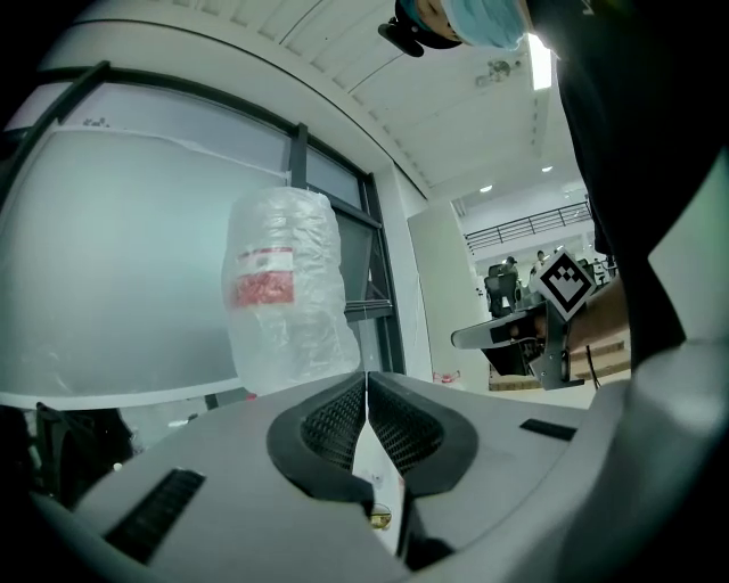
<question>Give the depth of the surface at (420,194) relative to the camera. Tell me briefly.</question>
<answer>Approximately 2.52m.</answer>
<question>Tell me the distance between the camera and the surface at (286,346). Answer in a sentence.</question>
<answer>It's roughly 0.26m from the lens.</answer>
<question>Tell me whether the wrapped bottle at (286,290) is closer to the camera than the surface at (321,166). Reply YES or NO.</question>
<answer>YES</answer>
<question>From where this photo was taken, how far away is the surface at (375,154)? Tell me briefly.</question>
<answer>Roughly 1.64m from the viewpoint.</answer>
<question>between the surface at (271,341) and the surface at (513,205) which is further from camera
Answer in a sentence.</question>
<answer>The surface at (513,205) lies farther out.</answer>
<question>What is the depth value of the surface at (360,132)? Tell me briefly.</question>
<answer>1.35m, roughly.</answer>
